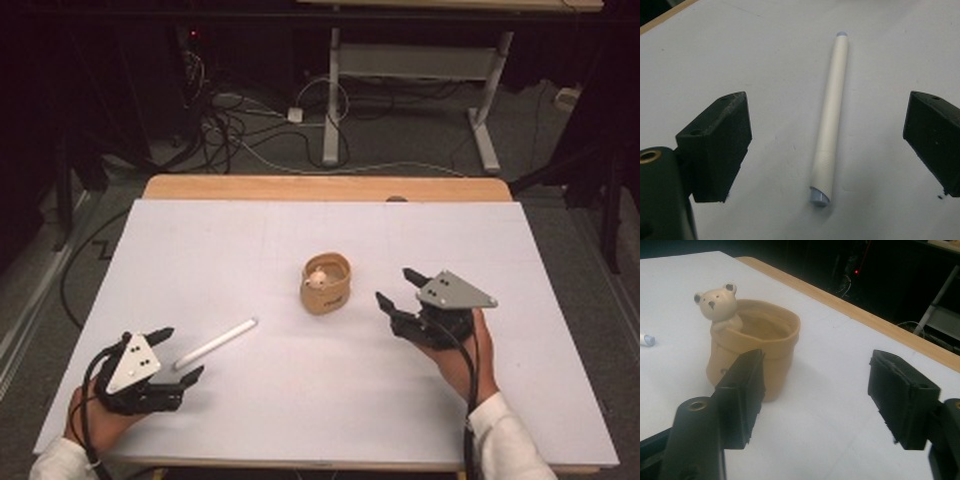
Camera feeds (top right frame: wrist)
1. Give me the depth of the pen at x=830, y=120. Measure in millimetres.
150
2. Which sits in front relative to the camera, pixel x=706, y=225 or pixel x=905, y=209?
pixel x=905, y=209
3. Estimate how far from the lens pixel x=905, y=171 is. Measure in millimetres.
121
4. Tell me how much more distant pixel x=752, y=230 is than pixel x=914, y=137. Measure in millimetres.
32
5. What depth does the camera see pixel x=928, y=130 at (millimetres)?
87
